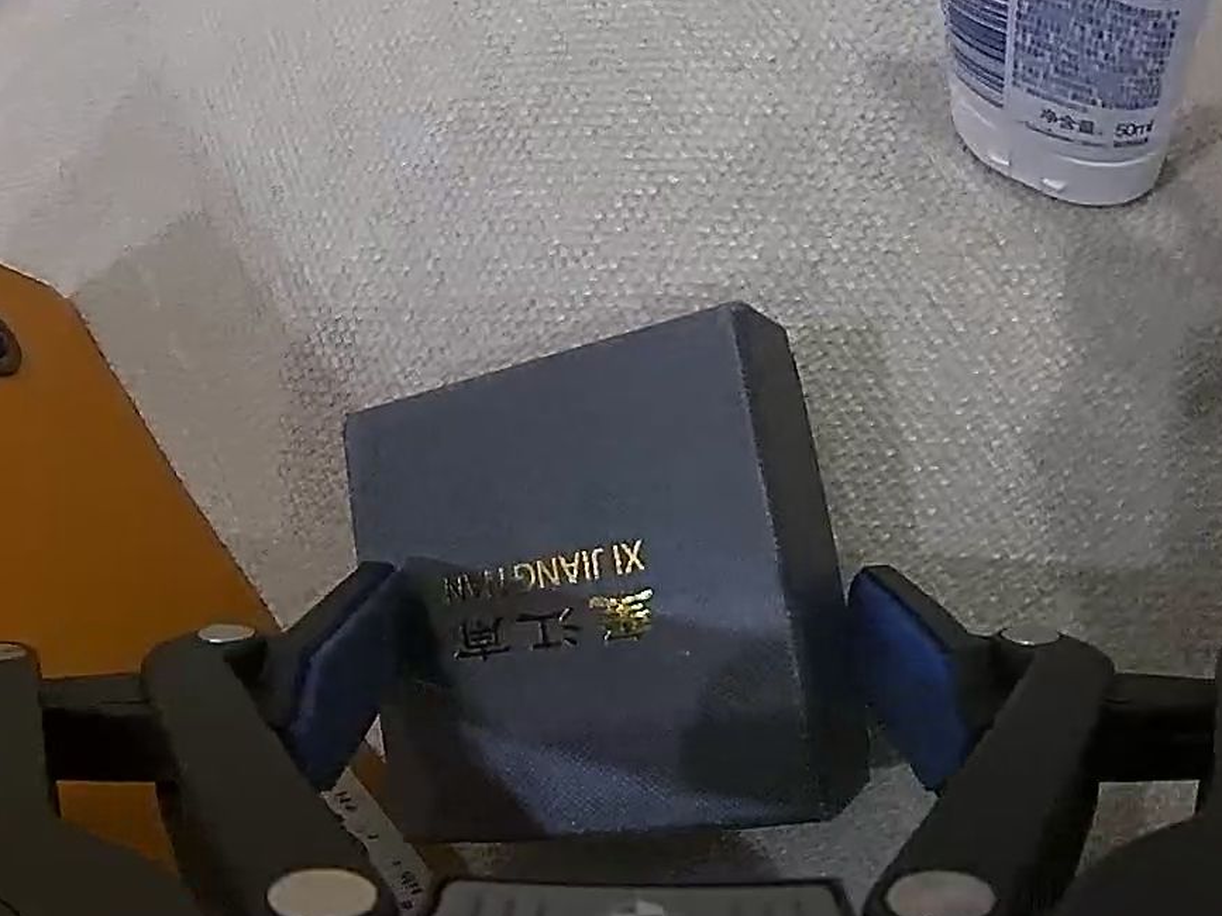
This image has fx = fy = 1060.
Question: Pulling the white tube toward the side edge of the photo it's closest to: left or right?
Answer: right

Question: Going by the picture, should the white tube be shifted right or left to make it more off-centre?
Answer: right

